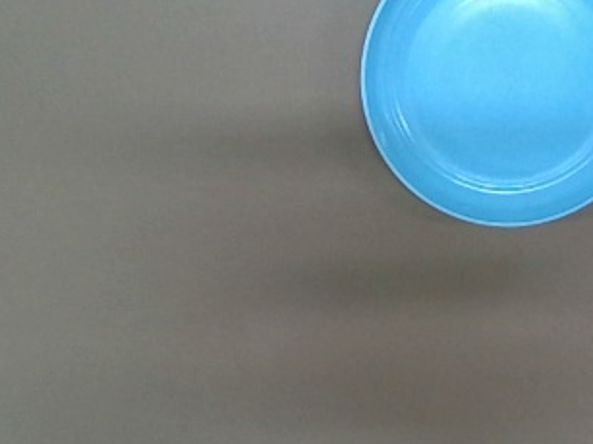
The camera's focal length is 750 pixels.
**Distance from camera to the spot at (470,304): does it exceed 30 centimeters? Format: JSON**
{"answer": true}

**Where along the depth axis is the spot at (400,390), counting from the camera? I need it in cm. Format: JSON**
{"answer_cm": 58.1}

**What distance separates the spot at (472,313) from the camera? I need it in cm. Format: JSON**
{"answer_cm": 55.1}

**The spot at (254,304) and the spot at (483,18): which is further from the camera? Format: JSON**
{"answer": "spot at (254,304)"}

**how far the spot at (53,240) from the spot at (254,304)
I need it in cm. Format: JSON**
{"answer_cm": 15.2}

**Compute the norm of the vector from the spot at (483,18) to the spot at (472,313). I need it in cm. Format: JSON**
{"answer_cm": 21.5}

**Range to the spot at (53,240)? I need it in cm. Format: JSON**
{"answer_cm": 58.5}

